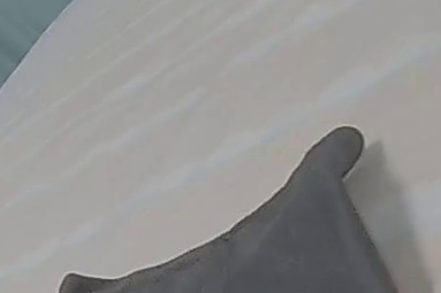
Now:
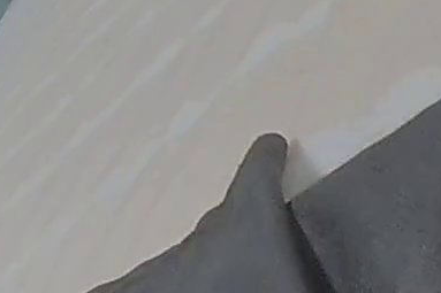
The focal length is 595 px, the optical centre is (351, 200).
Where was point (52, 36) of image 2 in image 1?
[71, 104]
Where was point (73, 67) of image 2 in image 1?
[69, 191]
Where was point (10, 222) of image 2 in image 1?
out of view
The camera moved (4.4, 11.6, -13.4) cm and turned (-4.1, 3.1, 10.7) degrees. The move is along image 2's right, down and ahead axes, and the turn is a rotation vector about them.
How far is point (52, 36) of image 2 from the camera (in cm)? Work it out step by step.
Same point in image 1: (71, 104)
Lens distortion: too large to triangulate
Estimated depth ~ 62.3 cm
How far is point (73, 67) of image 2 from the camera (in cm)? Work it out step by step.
Same point in image 1: (69, 191)
Lens distortion: too large to triangulate
Estimated depth ~ 46.5 cm
